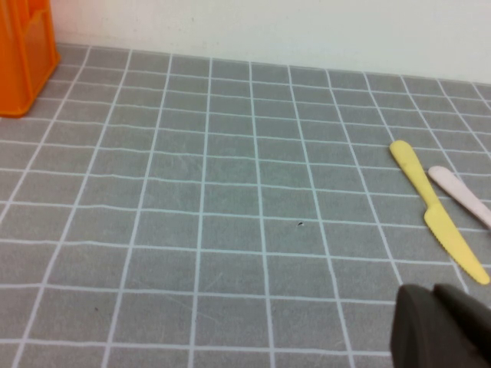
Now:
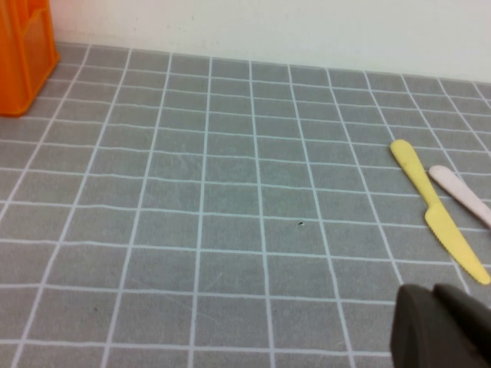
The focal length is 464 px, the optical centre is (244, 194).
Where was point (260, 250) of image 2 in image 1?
[260, 250]
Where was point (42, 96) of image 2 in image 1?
[43, 97]
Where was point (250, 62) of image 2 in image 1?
[250, 63]
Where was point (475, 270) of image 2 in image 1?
[474, 270]
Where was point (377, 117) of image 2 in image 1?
[377, 118]
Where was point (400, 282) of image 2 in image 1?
[400, 282]
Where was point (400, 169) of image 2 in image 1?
[399, 169]
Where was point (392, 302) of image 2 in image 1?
[392, 302]
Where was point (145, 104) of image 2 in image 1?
[145, 105]
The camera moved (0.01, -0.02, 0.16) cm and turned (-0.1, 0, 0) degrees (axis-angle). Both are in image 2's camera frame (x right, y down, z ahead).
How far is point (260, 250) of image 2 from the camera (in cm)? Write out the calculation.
In image 1: (260, 250)
Lens distortion: small
With the camera's turn undone = (260, 250) rotated by (0.1, 0, 0) degrees = (260, 249)
Disparity in y = 249 − 250 = -1 px, too small to triangulate
Estimated depth ≈ 35.4 cm
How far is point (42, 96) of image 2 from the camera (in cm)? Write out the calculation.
In image 1: (43, 97)
Lens distortion: small
With the camera's turn undone = (43, 97) rotated by (0.1, 0, 0) degrees = (43, 96)
Disparity in x = 43 − 42 = 1 px, too small to triangulate
Estimated depth ≈ 46.3 cm
